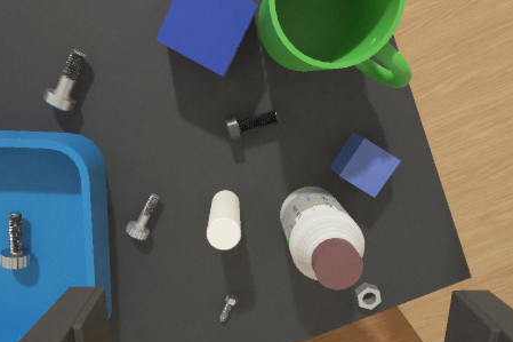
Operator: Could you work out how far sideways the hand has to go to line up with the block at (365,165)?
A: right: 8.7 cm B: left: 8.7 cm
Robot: A
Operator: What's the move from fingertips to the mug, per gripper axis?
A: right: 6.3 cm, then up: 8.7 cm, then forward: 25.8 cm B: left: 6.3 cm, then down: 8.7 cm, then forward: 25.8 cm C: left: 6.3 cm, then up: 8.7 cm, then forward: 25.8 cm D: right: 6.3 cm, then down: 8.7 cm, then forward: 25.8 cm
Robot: A
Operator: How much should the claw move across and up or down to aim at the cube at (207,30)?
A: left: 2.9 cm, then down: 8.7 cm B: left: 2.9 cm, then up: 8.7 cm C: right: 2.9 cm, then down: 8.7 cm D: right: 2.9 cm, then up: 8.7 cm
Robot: B
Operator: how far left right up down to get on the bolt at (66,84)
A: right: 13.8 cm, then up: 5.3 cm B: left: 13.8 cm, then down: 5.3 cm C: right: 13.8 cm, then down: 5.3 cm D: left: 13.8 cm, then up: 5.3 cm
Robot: D
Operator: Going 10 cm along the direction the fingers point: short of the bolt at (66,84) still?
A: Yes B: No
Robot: A
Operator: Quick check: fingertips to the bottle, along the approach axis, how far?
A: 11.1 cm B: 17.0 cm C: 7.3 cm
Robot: B
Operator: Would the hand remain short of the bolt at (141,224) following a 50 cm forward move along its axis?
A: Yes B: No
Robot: B
